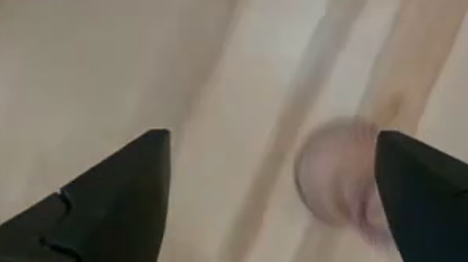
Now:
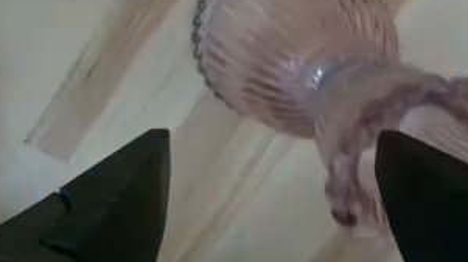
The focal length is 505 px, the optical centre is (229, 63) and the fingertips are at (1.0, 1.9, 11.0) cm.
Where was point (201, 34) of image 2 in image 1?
[301, 184]
